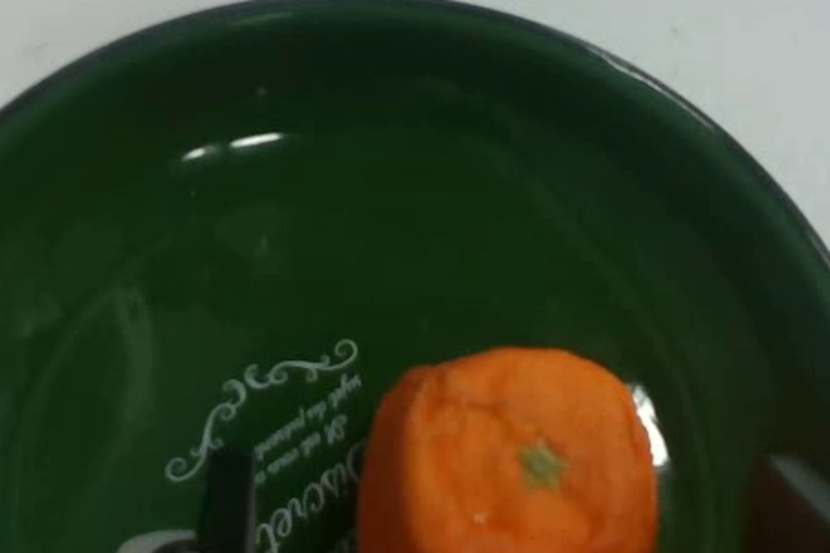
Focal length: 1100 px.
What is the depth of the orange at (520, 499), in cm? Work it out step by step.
Actual size ~ 5.7 cm
Edges: (360, 507), (655, 493)
Size in the image = sqrt((655 - 360)**2 + (507 - 493)**2) = 295 px
Distance from the camera = focal length * actual size / size in the image = 1100 * 5.7 / 295 = 21.3 cm
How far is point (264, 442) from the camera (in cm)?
25.2
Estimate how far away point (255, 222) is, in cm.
27.1
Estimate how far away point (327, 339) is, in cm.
26.1
